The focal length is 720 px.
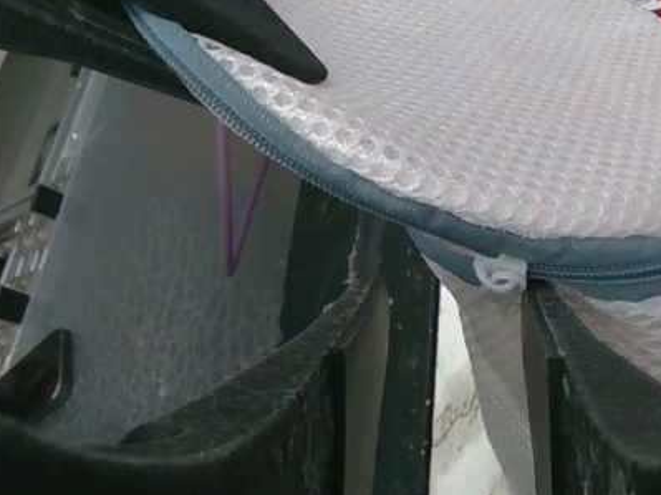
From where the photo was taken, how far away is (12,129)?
7.242 feet

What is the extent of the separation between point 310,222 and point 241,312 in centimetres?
7.8

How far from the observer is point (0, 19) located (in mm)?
131

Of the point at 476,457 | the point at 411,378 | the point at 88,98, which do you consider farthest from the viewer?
the point at 88,98

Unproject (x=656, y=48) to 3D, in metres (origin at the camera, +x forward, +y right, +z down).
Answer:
(0.169, 0.083, -0.051)

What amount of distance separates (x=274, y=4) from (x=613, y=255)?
0.290ft

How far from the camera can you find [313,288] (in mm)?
472

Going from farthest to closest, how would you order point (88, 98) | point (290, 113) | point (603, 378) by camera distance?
point (88, 98) > point (290, 113) > point (603, 378)

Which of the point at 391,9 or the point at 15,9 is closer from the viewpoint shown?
the point at 15,9

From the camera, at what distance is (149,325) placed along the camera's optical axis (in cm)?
59.9

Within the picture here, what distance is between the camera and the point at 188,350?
547 millimetres

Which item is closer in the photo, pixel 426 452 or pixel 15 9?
pixel 15 9

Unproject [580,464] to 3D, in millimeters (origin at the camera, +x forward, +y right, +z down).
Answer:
(63, 22, 20)

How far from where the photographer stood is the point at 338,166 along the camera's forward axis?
0.415 ft

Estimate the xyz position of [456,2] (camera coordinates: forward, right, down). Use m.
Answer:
(0.171, 0.031, -0.060)

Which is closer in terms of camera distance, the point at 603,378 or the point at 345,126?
the point at 603,378

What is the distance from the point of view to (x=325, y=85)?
0.138 metres

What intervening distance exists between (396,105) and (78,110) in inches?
33.33

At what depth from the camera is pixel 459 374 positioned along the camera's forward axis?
0.366 m

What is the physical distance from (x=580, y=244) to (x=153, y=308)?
51.6cm

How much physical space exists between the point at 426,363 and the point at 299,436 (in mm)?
315

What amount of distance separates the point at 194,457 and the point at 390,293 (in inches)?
14.64

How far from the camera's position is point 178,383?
538 millimetres
